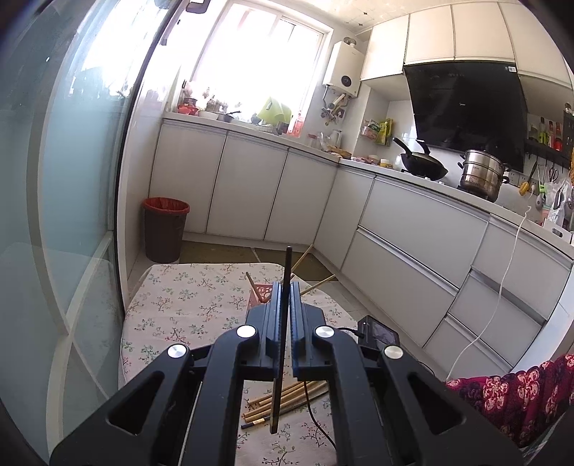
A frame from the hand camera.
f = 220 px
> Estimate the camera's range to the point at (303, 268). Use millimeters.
1478mm
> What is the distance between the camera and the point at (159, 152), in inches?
41.0in
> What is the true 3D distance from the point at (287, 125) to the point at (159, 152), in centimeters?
114.1cm
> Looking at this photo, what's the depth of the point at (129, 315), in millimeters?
373mm
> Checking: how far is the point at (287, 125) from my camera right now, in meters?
1.775m
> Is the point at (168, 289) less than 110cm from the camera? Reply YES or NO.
YES
